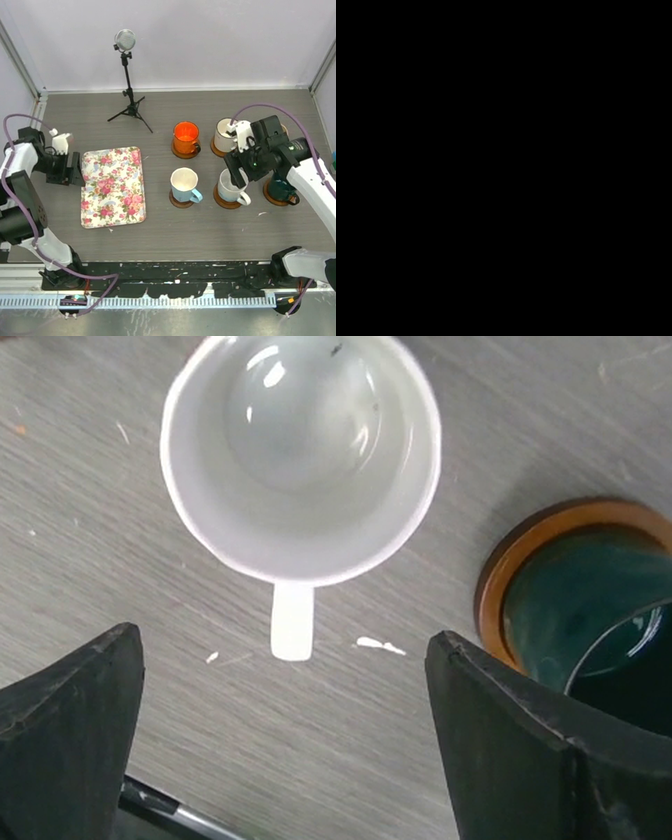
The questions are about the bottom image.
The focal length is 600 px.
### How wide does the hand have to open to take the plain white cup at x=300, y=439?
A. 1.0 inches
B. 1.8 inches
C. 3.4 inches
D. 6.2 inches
C.

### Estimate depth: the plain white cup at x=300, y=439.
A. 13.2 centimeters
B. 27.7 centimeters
B.

